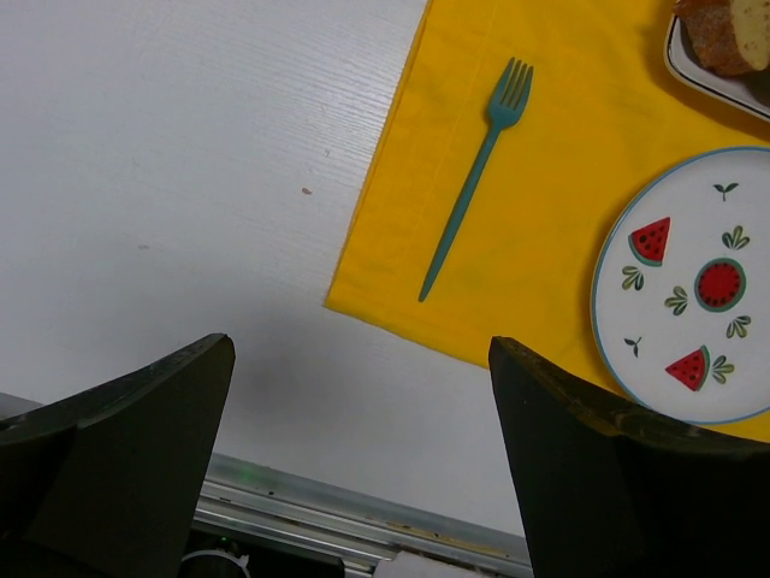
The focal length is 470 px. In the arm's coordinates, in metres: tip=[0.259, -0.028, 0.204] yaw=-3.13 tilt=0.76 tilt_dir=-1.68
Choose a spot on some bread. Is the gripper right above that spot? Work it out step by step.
Bread: at (728, 30)
Where the gripper would land: (339, 282)
Offset right in the picture ≈ 0.237 m
Offset up in the picture ≈ 0.158 m
Picture right, in the arm's axes = (cos(yaw), sin(yaw)) = (cos(-3.13), sin(-3.13)) = (-1.000, -0.012)
Picture up, in the arm's axes = (-sin(yaw), cos(yaw)) = (0.012, -1.000)
Move = offset right × picture right + offset up × picture up = 0.237 × (-1.000, -0.012) + 0.158 × (0.012, -1.000) = (-0.235, -0.161) m
New position = tip + move = (0.259, -0.028) + (-0.235, -0.161) = (0.024, -0.189) m
Distance to move = √((-0.235)² + (-0.161)²) = 0.285 m
Lined up (within 0.02 m)? 0.285 ≥ 0.02, so no
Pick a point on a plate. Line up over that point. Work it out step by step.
Plate: at (680, 295)
Where the gripper would land: (339, 282)
Offset right in the picture ≈ 0.255 m
Offset up in the picture ≈ -0.011 m
Picture right, in the arm's axes = (cos(yaw), sin(yaw)) = (cos(-3.13), sin(-3.13)) = (-1.000, -0.012)
Picture up, in the arm's axes = (-sin(yaw), cos(yaw)) = (0.012, -1.000)
Move = offset right × picture right + offset up × picture up = 0.255 × (-1.000, -0.012) + (-0.011) × (0.012, -1.000) = (-0.255, 0.008) m
New position = tip + move = (0.259, -0.028) + (-0.255, 0.008) = (0.004, -0.020) m
Distance to move = √((-0.255)² + 0.008²) = 0.255 m
Lined up to begin with (within 0.02 m)? 0.255 ≥ 0.02, so no
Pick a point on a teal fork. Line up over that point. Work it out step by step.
Teal fork: at (511, 90)
Where the gripper would land: (339, 282)
Offset right in the picture ≈ 0.117 m
Offset up in the picture ≈ 0.131 m
Picture right, in the arm's axes = (cos(yaw), sin(yaw)) = (cos(-3.13), sin(-3.13)) = (-1.000, -0.012)
Picture up, in the arm's axes = (-sin(yaw), cos(yaw)) = (0.012, -1.000)
Move = offset right × picture right + offset up × picture up = 0.117 × (-1.000, -0.012) + 0.131 × (0.012, -1.000) = (-0.115, -0.132) m
New position = tip + move = (0.259, -0.028) + (-0.115, -0.132) = (0.144, -0.160) m
Distance to move = √((-0.115)² + (-0.132)²) = 0.175 m
Lined up to begin with (within 0.02 m)? 0.175 ≥ 0.02, so no
